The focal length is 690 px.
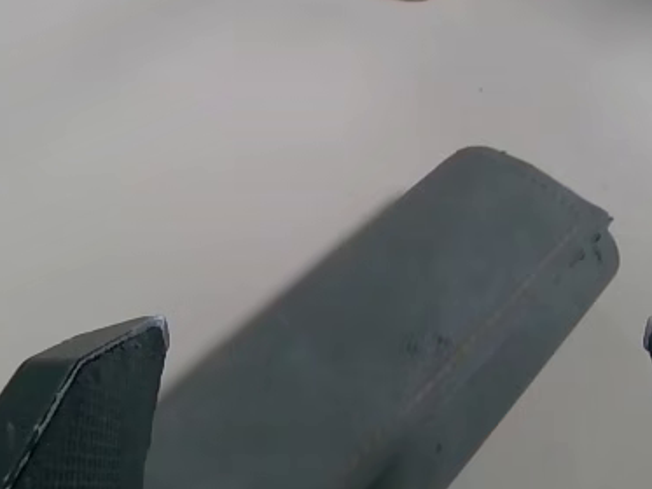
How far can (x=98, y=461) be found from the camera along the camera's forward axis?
0.247 ft

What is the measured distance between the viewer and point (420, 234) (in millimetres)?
159

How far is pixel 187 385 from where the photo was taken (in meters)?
0.138

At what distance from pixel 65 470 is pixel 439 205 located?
117 millimetres

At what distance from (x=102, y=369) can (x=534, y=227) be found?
0.110 meters

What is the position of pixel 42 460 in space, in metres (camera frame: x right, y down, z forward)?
(-0.026, 0.020, 0.063)

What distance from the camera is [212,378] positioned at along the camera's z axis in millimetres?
137

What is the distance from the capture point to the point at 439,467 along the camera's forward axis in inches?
5.16

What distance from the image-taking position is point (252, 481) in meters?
0.117

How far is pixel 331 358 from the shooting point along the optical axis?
0.135 metres

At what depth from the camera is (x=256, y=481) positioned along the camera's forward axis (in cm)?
11.7

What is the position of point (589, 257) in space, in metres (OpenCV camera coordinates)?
(0.061, 0.003, 0.158)

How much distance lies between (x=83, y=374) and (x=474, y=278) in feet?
0.312

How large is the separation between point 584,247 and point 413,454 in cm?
6.6

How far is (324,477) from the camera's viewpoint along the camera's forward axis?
11.7cm

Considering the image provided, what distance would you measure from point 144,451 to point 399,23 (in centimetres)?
20.9

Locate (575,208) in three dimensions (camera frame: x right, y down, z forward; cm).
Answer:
(6.0, -0.9, 16.3)

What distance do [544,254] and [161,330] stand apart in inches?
3.50
